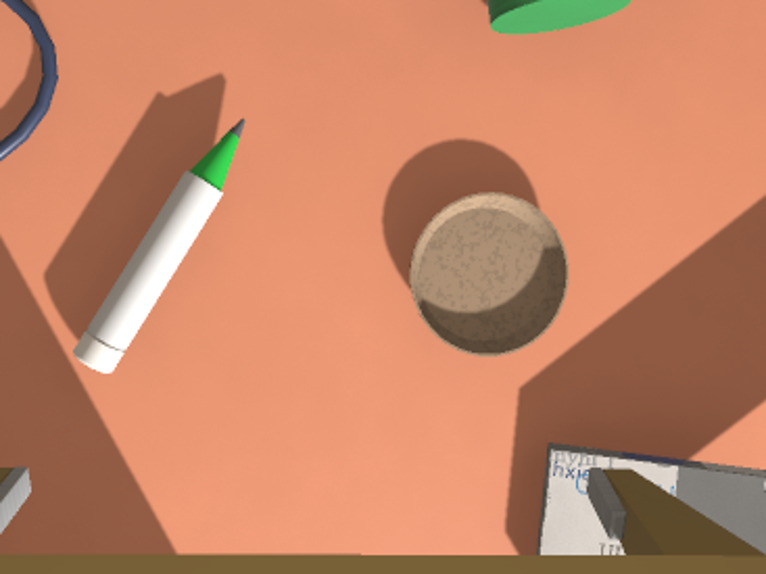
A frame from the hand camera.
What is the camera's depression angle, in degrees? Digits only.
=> 80
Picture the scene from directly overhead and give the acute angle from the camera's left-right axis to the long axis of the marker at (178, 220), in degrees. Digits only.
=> 58
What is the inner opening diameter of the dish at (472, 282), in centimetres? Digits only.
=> 6
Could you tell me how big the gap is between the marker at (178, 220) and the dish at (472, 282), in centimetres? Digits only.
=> 8
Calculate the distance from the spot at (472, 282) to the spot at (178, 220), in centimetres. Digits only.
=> 12
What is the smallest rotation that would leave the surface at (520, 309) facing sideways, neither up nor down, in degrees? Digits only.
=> 89
